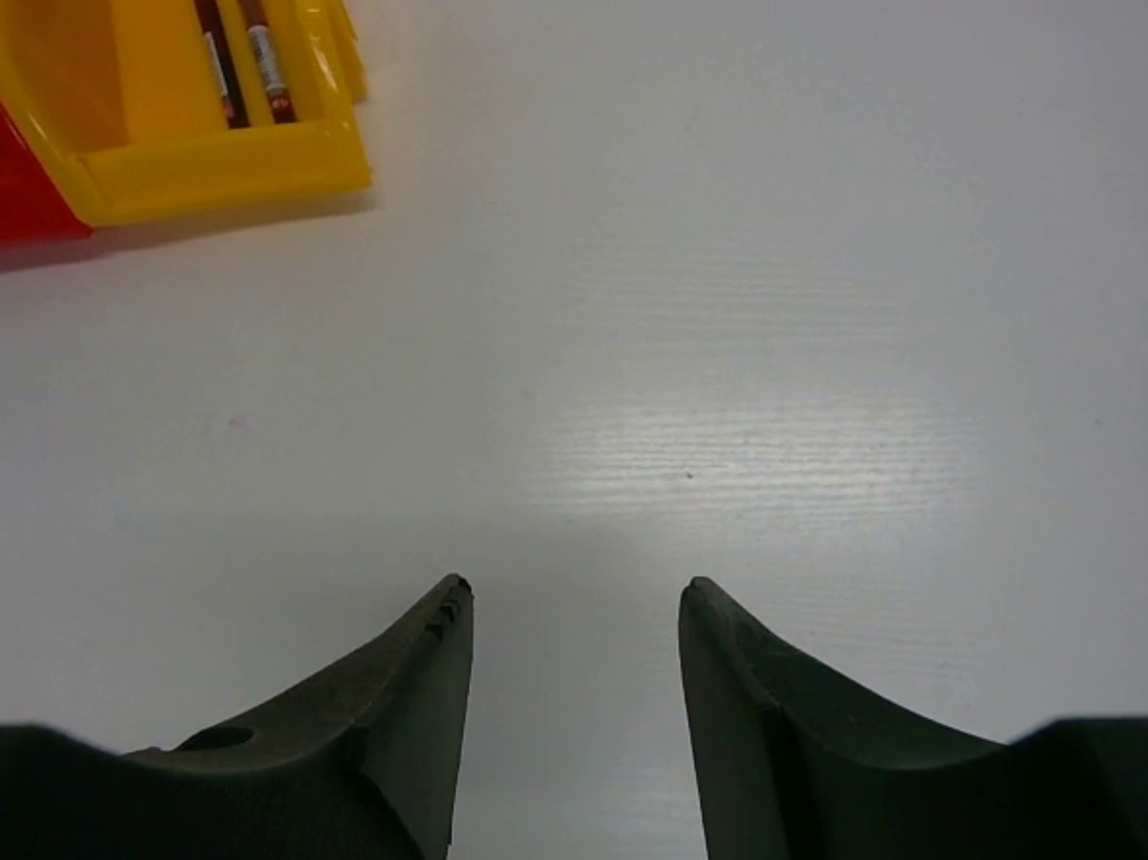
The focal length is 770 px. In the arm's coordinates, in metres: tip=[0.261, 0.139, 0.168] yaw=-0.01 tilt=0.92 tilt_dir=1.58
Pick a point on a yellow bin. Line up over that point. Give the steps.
Yellow bin: at (108, 86)
Spot straight below the gripper: (592, 563)
Gap right in the image: about -0.200 m
Gap up in the image: about 0.202 m
Image right, in the arm's axes = (cos(yaw), sin(yaw)) = (cos(-0.01), sin(-0.01)) = (1.000, -0.010)
Image up, in the arm's axes = (-sin(yaw), cos(yaw)) = (0.010, 1.000)
Move = gap right * image right + gap up * image up = -0.200 * (1.000, -0.010) + 0.202 * (0.010, 1.000) = (-0.198, 0.204) m
Goal = tip + move = (0.261, 0.139) + (-0.198, 0.204) = (0.063, 0.343) m
Distance to move = sqrt((-0.198)^2 + 0.204^2) = 0.284 m
Lined up before moving (within 0.02 m)? 0.284 >= 0.02, so no
